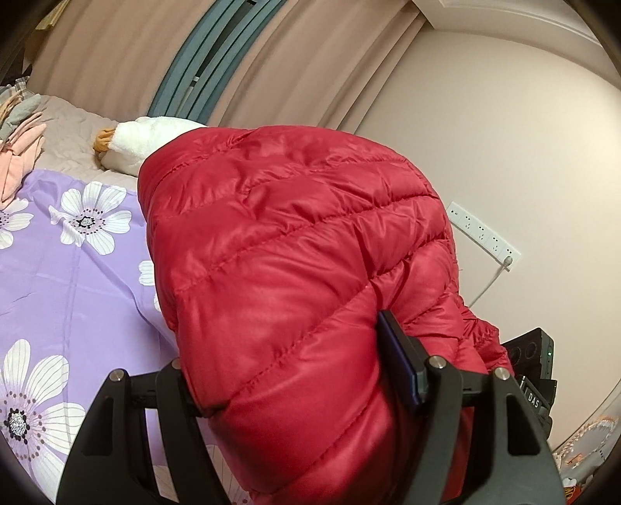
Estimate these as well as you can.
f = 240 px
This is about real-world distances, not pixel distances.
What's the spatial distance between point column 426, row 299 and point column 391, row 141?
Answer:
1.469 m
How far into the scene is the red quilted puffer jacket at pixel column 295, row 241, counting from the camera?
Answer:
0.087 m
Depth ordering question: point column 132, row 183 in front of point column 371, row 249 relative to the camera?
Answer:
No
